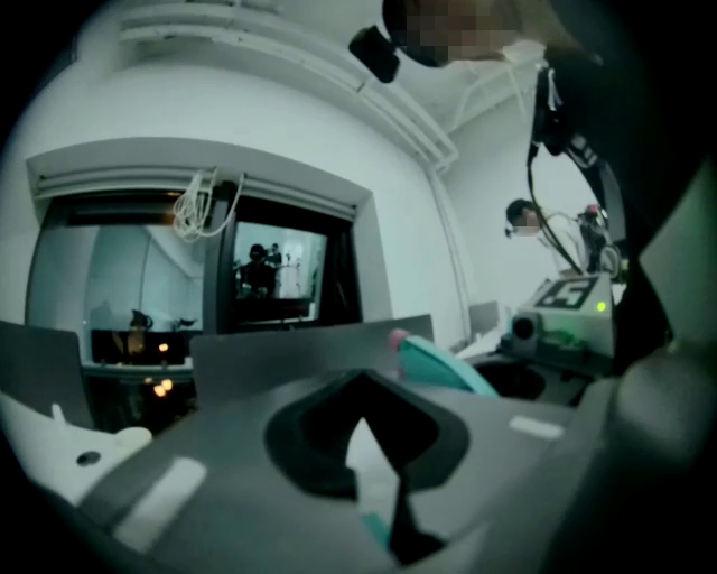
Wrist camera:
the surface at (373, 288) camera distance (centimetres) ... 94
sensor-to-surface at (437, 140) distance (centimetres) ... 165
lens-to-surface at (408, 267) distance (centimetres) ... 100
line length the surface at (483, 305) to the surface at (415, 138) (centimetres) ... 186
